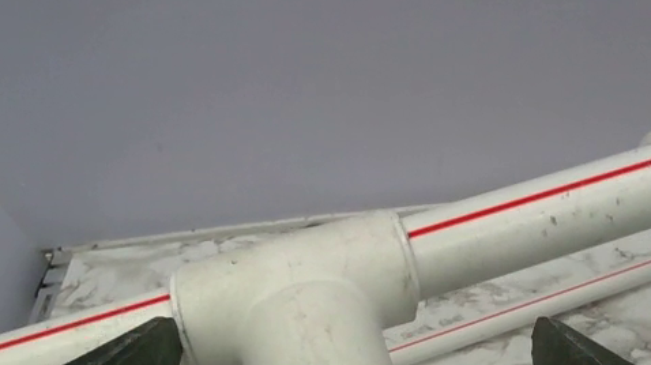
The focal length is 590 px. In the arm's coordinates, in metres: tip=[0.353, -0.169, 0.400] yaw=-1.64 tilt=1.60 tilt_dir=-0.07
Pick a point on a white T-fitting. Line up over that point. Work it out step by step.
White T-fitting: pixel (288, 304)
Going straight down, the gripper lands at: (354, 330)
Offset right in the image: about -0.018 m
Offset up in the image: about 0.008 m
Image right, in the arm's axes = (cos(yaw), sin(yaw)) = (cos(-1.64), sin(-1.64)) = (-0.069, -0.998)
Image up, in the arm's axes = (-sin(yaw), cos(yaw)) = (0.998, -0.069)
Move = offset right * image right + offset up * image up = -0.018 * (-0.069, -0.998) + 0.008 * (0.998, -0.069) = (0.009, 0.017) m
New position = tip + move = (0.353, -0.169) + (0.009, 0.017) = (0.362, -0.152) m
Length of the move = sqrt(0.009^2 + 0.017^2) = 0.019 m
Lined up already (within 0.02 m)? 0.019 < 0.02, so yes
